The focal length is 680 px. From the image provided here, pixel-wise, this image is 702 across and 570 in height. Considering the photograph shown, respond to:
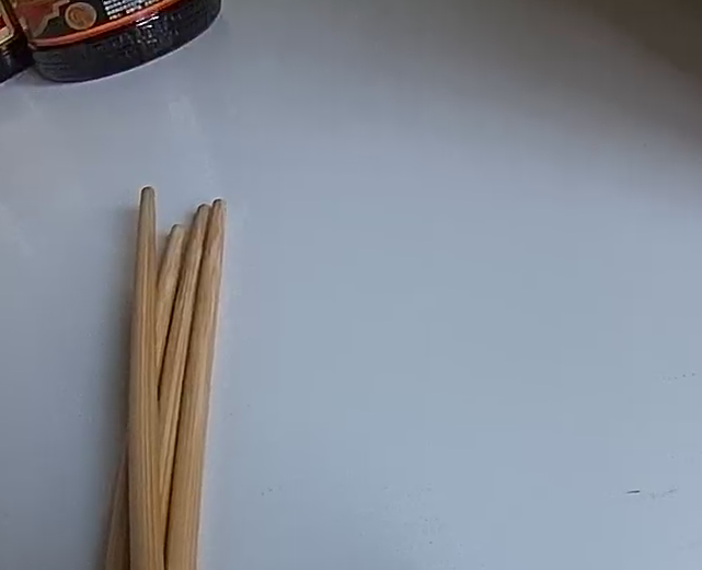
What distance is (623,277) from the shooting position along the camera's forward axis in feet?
0.577

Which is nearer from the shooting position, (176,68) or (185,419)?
(185,419)

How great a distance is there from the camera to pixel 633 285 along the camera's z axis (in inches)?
6.83

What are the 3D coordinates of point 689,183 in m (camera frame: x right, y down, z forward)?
(0.110, -0.040, 0.204)

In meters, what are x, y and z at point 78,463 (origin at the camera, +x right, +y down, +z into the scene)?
(-0.068, 0.041, 0.153)

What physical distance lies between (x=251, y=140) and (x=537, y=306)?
0.123 metres

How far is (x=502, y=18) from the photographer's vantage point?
0.299 meters

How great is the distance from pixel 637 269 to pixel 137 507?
144mm

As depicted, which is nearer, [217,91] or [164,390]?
[164,390]

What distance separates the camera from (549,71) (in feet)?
0.847

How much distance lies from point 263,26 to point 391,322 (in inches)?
8.21

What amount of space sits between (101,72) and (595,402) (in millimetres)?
270

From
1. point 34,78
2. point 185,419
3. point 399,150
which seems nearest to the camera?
point 185,419

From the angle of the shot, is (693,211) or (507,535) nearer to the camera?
(507,535)

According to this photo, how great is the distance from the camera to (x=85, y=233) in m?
0.218

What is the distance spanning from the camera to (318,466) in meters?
0.145

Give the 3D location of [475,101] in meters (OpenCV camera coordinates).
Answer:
(0.046, -0.071, 0.244)

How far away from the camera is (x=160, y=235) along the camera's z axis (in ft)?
0.685

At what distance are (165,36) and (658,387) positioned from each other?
265 mm

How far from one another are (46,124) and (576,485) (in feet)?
0.881

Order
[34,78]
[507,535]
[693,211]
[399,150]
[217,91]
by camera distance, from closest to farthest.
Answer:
[507,535], [693,211], [399,150], [217,91], [34,78]

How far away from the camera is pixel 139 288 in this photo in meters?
0.181

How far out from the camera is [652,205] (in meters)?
0.197
